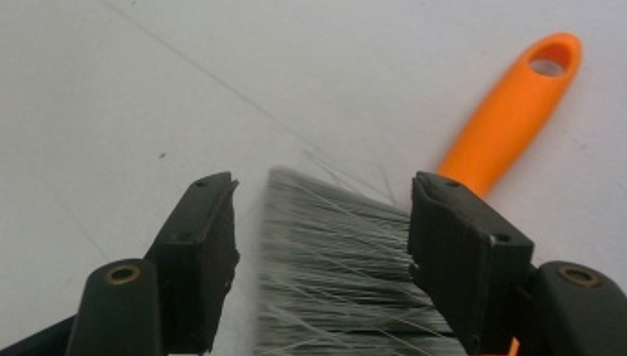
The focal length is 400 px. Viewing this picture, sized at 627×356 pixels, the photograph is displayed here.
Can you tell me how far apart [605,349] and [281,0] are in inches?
8.90

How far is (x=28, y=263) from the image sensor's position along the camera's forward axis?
150mm

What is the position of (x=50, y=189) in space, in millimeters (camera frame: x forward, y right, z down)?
(168, -116, 5)

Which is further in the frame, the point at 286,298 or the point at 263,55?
the point at 263,55

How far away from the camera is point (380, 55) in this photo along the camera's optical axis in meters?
0.204

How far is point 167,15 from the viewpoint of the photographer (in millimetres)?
231

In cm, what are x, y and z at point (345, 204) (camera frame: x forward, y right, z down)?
(16.1, 1.2, 1.1)

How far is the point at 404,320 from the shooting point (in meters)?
0.128

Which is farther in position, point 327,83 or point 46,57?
point 46,57

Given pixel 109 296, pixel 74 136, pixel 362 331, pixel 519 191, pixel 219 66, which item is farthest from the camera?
pixel 219 66

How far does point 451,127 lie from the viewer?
179 mm

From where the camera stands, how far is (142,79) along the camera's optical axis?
20.3 centimetres

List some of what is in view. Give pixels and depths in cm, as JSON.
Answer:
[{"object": "orange handle", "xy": [514, 118], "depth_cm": 17.0}, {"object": "grey bristles", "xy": [338, 272], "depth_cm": 14.6}]

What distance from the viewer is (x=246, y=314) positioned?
5.46 inches

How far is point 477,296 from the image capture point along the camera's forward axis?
7.2 cm

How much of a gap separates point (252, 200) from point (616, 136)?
154 millimetres

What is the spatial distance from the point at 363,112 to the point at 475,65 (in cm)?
6.2

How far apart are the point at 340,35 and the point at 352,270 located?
0.129 m
